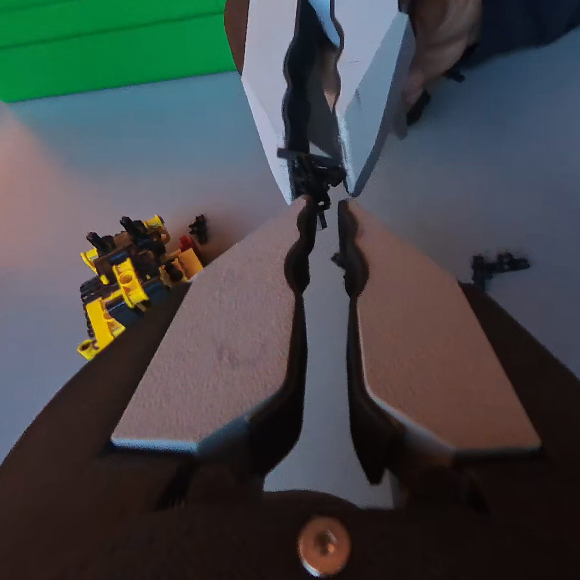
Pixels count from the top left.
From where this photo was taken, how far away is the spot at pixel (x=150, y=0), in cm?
28.4 centimeters

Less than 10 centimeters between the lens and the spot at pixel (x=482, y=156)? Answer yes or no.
No

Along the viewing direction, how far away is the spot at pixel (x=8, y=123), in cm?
37.8 centimeters

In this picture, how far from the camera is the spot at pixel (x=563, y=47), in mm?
268 millimeters

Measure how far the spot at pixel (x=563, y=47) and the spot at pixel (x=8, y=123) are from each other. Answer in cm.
43.9 centimeters

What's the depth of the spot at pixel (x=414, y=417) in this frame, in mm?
69 millimeters

